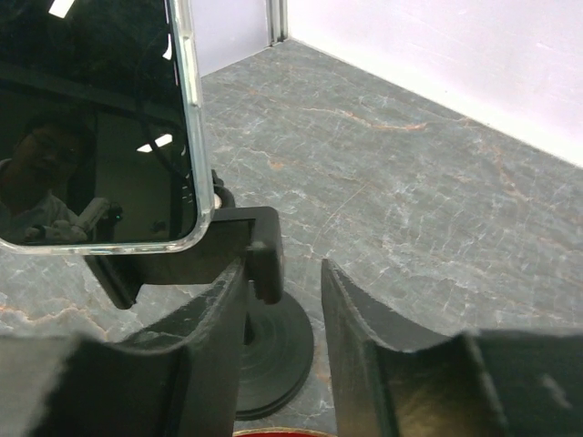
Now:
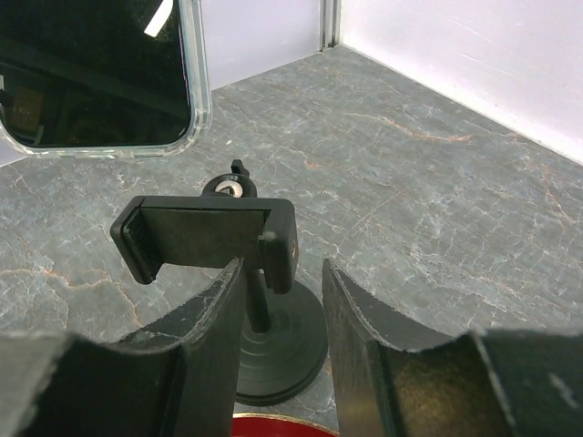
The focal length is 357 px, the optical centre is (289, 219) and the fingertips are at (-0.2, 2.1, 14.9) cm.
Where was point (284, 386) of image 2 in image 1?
[273, 397]
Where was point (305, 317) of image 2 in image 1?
[289, 324]
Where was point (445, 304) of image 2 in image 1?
[421, 292]
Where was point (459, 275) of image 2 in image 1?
[431, 262]
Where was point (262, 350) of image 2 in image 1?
[247, 363]
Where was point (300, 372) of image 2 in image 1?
[288, 382]
